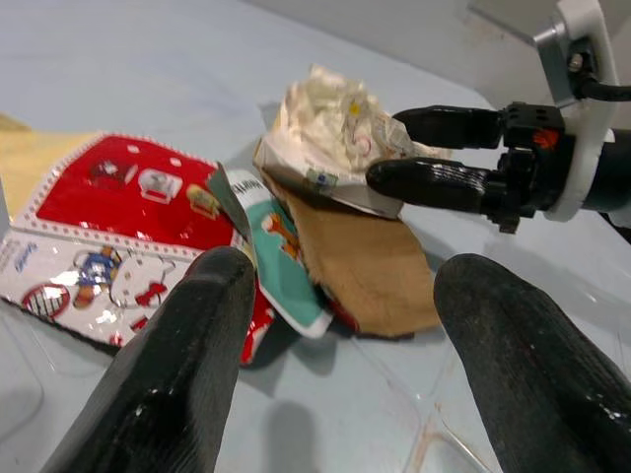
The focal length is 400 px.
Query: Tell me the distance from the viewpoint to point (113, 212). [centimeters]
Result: 16.4 cm.
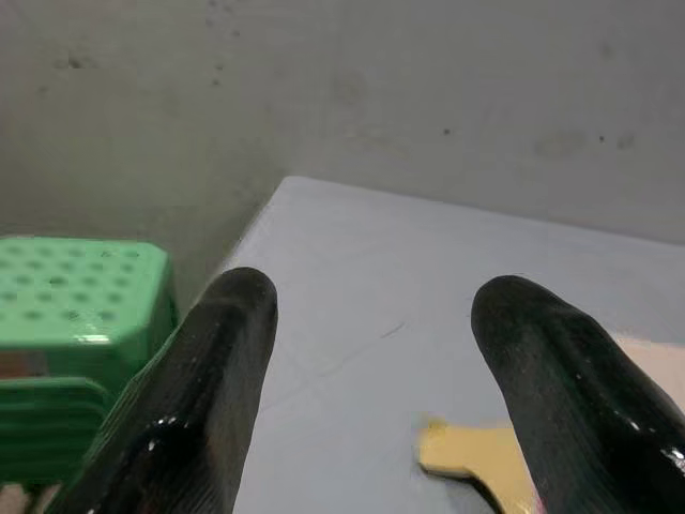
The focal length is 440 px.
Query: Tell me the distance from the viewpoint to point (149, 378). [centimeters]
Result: 6.2 cm.
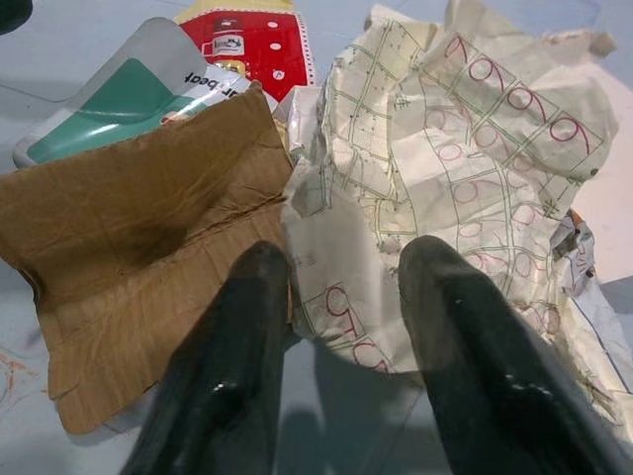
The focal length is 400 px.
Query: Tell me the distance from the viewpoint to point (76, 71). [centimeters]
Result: 21.9 cm.
